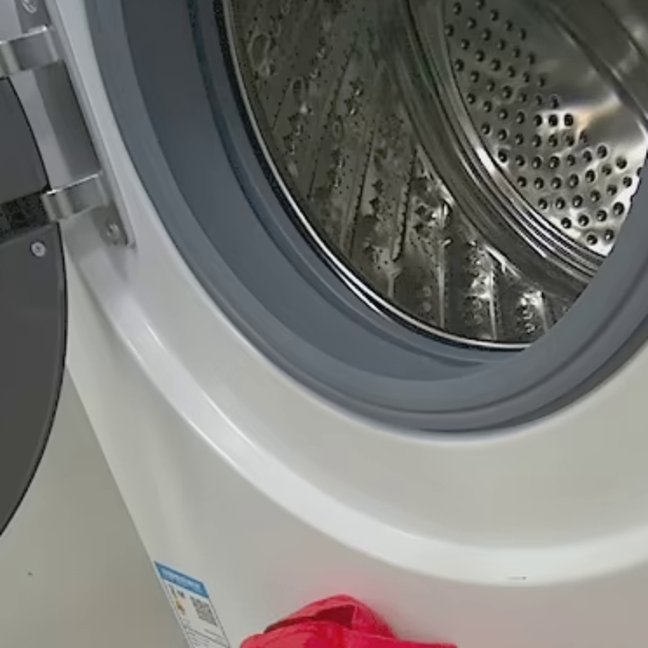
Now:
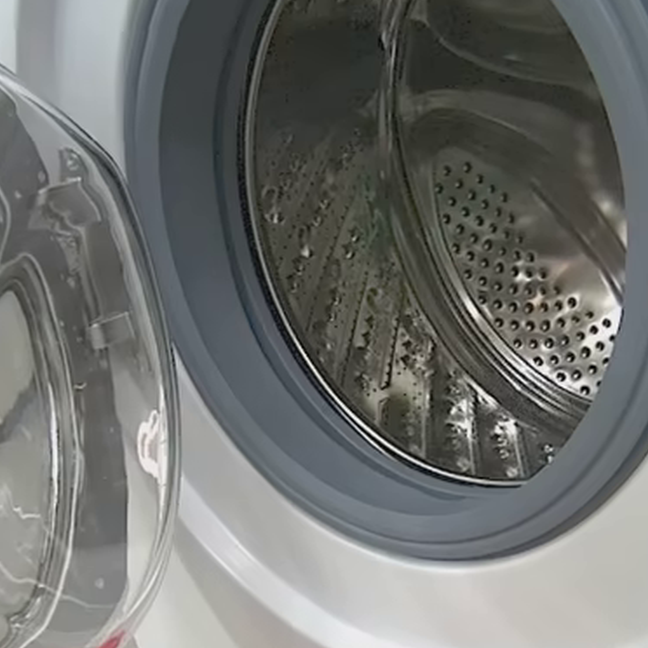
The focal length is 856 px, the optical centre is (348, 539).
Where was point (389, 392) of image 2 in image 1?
[402, 266]
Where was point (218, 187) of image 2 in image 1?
[192, 25]
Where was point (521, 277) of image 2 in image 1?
[545, 127]
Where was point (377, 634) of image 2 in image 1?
[393, 524]
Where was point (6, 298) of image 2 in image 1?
moved
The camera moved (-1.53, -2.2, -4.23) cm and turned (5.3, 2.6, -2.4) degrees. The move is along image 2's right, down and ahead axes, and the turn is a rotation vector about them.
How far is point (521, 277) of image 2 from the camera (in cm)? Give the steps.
Match in image 1: (545, 127)
Lens distortion: small
With the camera's turn undone = (545, 127) rotated by (-5.3, -2.6, 2.4) degrees = (512, 231)
Shift in y = 231 − 277 = -46 px
Pixels from centre = 231 − 539 = -308 px
Depth = (focal length × move down − pixels from centre × move ahead) / shift = (856 × (-2.2) − (-308) × (-4.23)) / (-46) = (-1883.2 − 1302.84) / (-46) = -3186.04 / (-46) = 69.3 cm
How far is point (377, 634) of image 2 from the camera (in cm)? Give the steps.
Match in image 1: (393, 524)
Lens distortion: small
With the camera's turn undone = (393, 524) rotated by (-5.3, -2.6, 2.4) degrees = (353, 604)
Shift in y = 604 − 634 = -30 px
Pixels from centre = 604 − 539 = 65 px
Depth = (focal length × move down − pixels from centre × move ahead) / shift = (856 × (-2.2) − 65 × (-4.23)) / (-30) = (-1883.2 − (-274.95)) / (-30) = -1608.25 / (-30) = 53.6 cm
